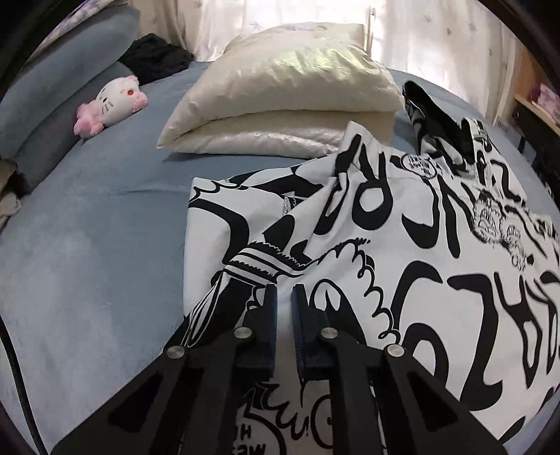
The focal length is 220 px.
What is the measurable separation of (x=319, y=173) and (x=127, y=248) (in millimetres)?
200

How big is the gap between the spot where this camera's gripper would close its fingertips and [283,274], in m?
0.011

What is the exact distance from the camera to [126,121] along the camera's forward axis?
38.9 cm

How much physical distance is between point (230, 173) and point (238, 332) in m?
0.189

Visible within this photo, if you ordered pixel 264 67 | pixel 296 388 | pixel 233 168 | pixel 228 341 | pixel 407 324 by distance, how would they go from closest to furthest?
pixel 228 341 → pixel 296 388 → pixel 407 324 → pixel 264 67 → pixel 233 168

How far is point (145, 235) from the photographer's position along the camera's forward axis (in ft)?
0.607

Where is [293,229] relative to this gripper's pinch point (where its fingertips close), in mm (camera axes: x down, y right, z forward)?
(-39, 10, 12)

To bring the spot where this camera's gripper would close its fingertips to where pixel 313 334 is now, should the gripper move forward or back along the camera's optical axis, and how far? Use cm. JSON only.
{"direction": "back", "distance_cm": 5.2}

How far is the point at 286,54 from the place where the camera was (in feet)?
0.539

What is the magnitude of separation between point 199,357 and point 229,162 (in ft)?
0.719

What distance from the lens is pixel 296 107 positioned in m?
0.200

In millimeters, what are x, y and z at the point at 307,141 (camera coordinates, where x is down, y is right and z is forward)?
(-104, 31, 221)

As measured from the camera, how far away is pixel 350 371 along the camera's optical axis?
0.055 meters

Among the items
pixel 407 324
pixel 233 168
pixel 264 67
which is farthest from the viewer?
pixel 233 168

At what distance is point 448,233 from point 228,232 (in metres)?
0.192

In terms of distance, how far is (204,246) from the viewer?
13.7 cm

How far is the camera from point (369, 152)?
0.644 ft

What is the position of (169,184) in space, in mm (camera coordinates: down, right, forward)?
(-62, -131, 229)

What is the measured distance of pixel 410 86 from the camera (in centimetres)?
21.5

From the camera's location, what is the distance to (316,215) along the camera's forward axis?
15.3 centimetres

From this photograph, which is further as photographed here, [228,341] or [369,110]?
[369,110]

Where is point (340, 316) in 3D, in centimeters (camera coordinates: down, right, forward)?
(5.0, 3.8, 12.2)

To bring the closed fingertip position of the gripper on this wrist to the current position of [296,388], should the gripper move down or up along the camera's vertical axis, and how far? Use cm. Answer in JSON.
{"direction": "down", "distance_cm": 4.9}

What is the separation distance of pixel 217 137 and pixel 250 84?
0.250 feet

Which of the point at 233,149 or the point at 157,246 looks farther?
the point at 233,149

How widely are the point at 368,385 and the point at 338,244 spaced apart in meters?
0.112
